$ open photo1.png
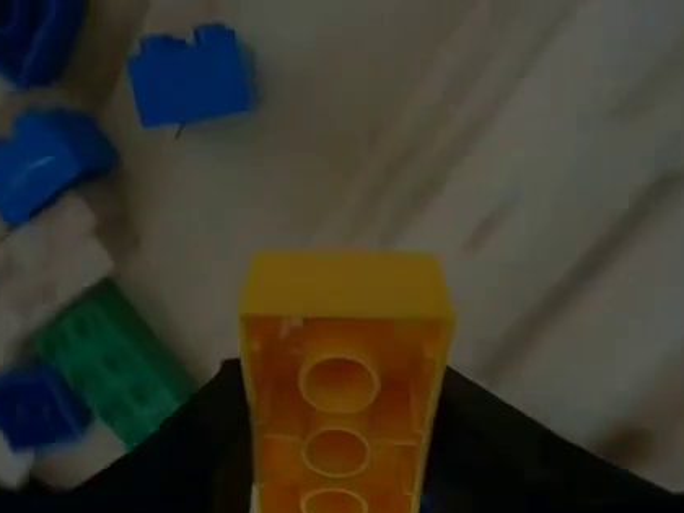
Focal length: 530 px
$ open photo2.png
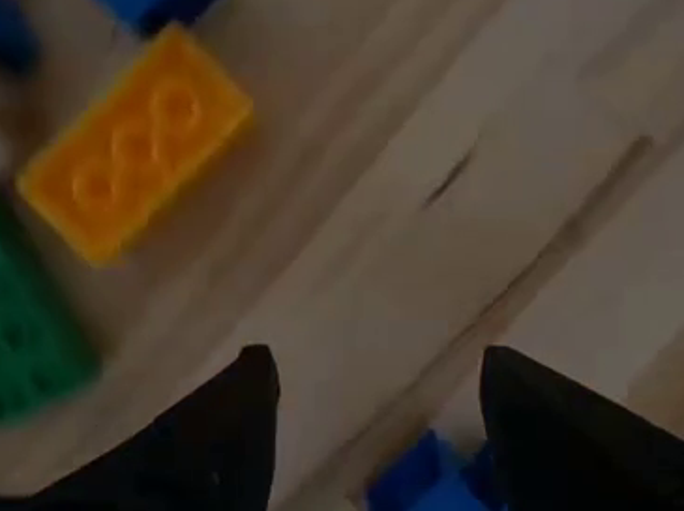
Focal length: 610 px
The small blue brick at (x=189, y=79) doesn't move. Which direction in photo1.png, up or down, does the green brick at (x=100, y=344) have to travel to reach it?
Up
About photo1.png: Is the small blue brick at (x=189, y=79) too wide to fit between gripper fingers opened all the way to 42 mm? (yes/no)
No
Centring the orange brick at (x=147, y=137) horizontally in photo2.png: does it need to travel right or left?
Right
